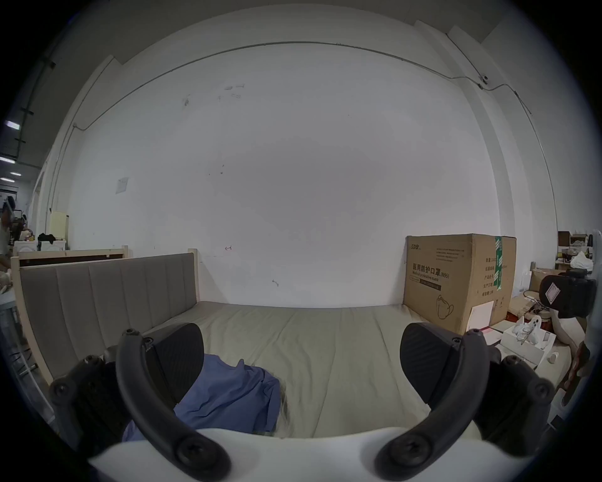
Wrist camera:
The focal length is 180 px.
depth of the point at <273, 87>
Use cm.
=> The point at <273, 87> sits about 116.2 cm away.
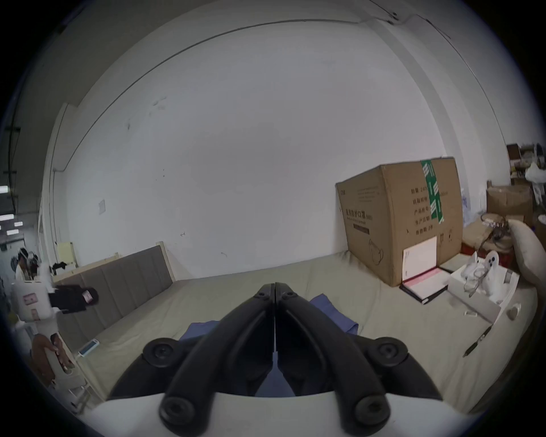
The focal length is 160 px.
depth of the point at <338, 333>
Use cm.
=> The point at <338, 333> sits about 5.4 cm away.
